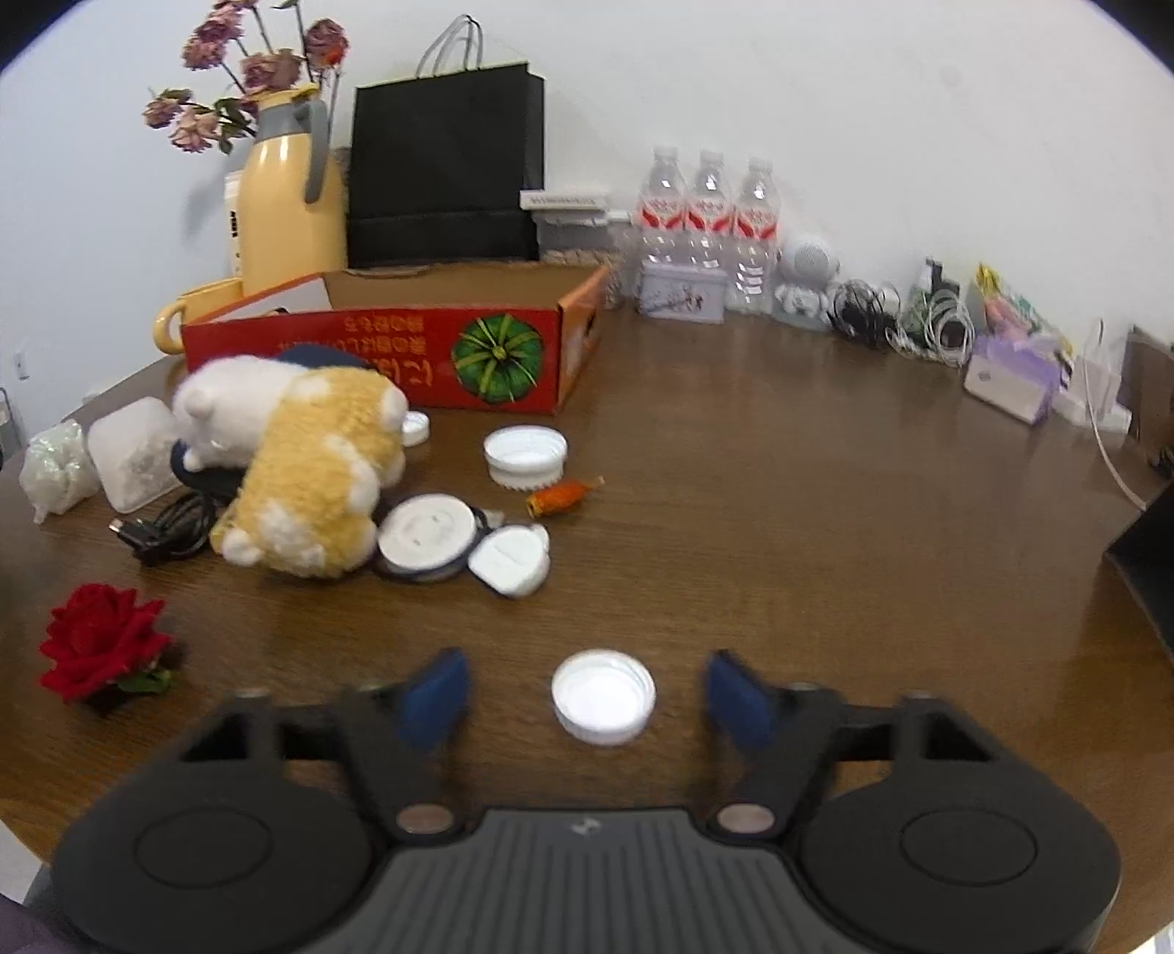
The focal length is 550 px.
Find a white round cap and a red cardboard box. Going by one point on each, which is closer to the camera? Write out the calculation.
White round cap: at (605, 693), depth ~ 15.5 cm
Red cardboard box: at (486, 336), depth ~ 31.6 cm
Comparison: 15.5 < 31.6
Answer: white round cap
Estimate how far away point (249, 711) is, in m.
0.075
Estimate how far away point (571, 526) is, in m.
0.242
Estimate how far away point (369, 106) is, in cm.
51.6
